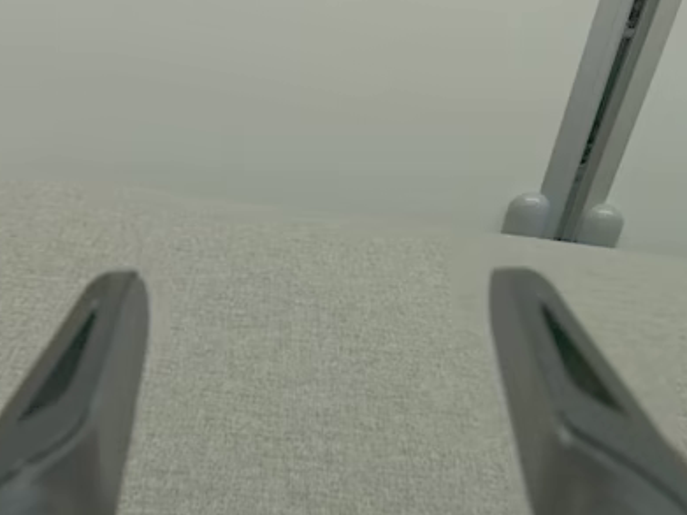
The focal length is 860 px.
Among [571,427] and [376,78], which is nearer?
[571,427]

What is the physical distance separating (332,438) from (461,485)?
4.8 centimetres

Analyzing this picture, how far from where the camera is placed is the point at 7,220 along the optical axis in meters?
0.428

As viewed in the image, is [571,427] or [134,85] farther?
[134,85]

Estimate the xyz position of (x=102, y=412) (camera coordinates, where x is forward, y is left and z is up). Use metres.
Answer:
(0.086, 0.024, -0.015)

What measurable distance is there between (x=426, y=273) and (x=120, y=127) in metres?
0.471

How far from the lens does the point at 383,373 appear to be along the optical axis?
0.350 metres

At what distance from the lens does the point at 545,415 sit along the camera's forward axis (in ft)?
0.272

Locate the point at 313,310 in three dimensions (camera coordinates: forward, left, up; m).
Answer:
(0.385, 0.013, -0.024)

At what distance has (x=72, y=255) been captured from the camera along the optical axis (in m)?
0.401

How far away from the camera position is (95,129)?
31.78 inches

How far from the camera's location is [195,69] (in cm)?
77.5

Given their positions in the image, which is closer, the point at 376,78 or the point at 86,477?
the point at 86,477

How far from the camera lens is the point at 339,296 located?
0.400 meters

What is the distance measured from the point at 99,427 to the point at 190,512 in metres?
0.203

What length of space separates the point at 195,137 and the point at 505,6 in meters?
0.307

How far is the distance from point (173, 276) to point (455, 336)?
0.428ft

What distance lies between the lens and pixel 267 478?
0.956ft

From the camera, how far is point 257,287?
15.67 inches

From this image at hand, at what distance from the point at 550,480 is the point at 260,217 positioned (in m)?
0.393

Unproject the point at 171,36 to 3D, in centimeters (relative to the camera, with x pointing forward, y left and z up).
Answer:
(75.9, 15.3, 19.6)
